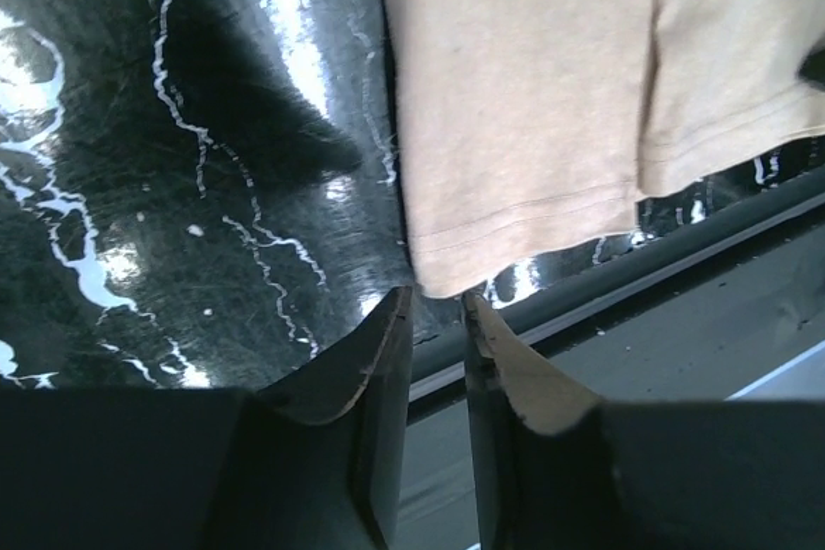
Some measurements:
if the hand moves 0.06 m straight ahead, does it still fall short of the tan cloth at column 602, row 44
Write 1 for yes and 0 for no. 1
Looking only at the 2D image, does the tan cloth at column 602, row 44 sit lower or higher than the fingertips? higher
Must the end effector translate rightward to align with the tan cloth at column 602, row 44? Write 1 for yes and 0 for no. 1
